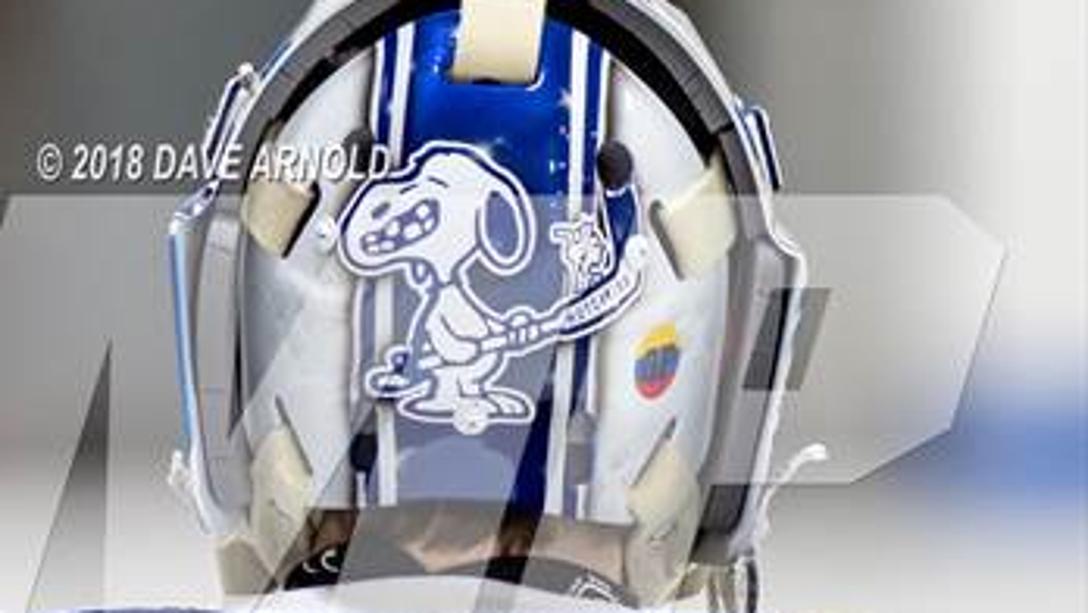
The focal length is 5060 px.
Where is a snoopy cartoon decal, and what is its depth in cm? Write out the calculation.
Pixel: (442, 267)
Opposite edges: (367, 370), (639, 233)
Size in pixels = sqrt((639 - 367)^2 + (370 - 233)^2) = 305 px
Physical size ≈ 12.5 cm
Depth = focal length * physical size / size in pixels = 5060 * 12.5 / 305 = 207.4 cm
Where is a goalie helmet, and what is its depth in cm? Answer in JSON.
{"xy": [486, 267], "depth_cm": 206.7}
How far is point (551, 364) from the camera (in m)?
2.082
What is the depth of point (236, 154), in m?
2.163
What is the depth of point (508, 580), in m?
2.019
